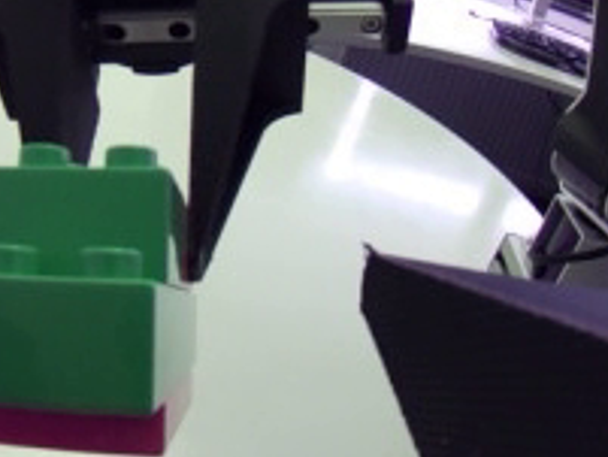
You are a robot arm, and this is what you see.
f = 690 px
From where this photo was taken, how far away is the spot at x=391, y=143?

About 30.1 in.

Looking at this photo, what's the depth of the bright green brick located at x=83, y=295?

About 3.7 in.

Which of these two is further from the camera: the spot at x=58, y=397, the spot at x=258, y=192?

The spot at x=258, y=192.

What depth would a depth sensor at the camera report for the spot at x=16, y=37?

About 6.5 in.

